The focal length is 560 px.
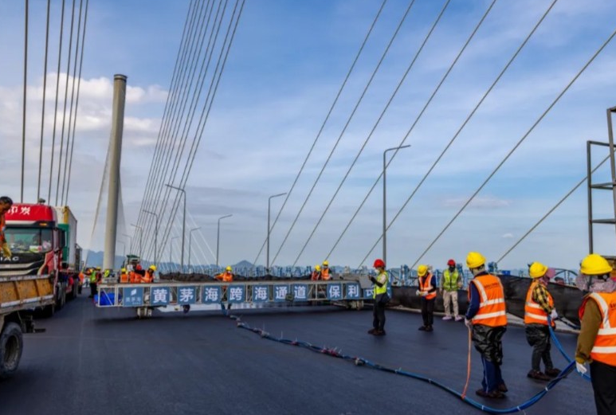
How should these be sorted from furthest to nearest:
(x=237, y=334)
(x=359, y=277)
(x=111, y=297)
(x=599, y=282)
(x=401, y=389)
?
(x=359, y=277) > (x=111, y=297) > (x=237, y=334) > (x=401, y=389) > (x=599, y=282)

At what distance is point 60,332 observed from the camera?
14.6 m

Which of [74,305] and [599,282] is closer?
[599,282]

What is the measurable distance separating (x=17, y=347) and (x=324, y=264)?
17.3m

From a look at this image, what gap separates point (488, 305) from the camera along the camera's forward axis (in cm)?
749

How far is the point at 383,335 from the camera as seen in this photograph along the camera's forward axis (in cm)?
1391

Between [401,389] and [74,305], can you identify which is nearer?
[401,389]

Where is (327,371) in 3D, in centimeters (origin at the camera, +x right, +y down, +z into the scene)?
(31, 266, 904)

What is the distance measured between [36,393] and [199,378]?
219cm

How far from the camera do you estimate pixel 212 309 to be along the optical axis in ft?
71.6

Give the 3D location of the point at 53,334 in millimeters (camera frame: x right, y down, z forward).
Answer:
(-6400, 3212, 14019)

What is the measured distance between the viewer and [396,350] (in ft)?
37.7

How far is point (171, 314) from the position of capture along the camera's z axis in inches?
792

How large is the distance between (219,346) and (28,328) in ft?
12.8

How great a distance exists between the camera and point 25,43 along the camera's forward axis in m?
15.8

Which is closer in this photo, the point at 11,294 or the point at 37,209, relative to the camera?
the point at 11,294

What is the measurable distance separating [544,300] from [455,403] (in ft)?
8.44

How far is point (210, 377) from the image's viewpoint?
8400mm

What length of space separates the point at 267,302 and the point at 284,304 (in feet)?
4.60

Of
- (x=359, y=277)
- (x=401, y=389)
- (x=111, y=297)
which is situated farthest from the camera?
(x=359, y=277)

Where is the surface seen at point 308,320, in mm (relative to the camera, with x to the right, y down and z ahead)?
(26, 3646, 17942)

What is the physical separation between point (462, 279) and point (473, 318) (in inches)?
513

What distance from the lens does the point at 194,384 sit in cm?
791
